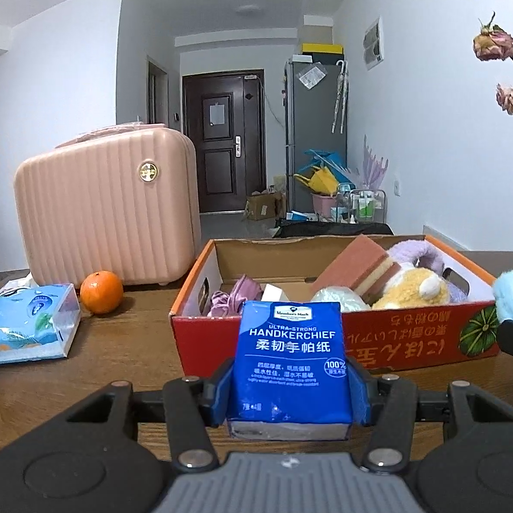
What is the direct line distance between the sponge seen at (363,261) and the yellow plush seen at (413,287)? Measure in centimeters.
roughly 7.2 centimeters
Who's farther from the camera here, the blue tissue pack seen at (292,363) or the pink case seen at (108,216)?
the pink case
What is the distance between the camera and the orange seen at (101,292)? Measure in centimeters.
roughly 37.3 centimeters
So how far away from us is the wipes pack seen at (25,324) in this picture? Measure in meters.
roughly 0.266 meters
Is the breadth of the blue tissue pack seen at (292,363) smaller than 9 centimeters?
yes
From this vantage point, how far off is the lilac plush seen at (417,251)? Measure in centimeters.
roughly 39.6 centimeters
